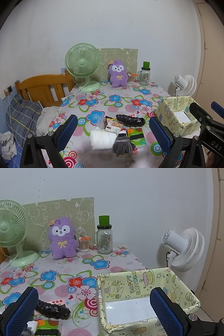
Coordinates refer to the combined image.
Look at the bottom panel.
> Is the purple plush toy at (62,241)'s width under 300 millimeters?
Yes
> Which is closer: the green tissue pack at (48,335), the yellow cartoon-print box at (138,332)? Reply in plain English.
The green tissue pack at (48,335) and the yellow cartoon-print box at (138,332) differ in depth, and the closer of them is the yellow cartoon-print box.
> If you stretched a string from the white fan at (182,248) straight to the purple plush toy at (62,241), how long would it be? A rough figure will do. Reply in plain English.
The purple plush toy at (62,241) lies at a distance from the white fan at (182,248) of about 678 millimeters.
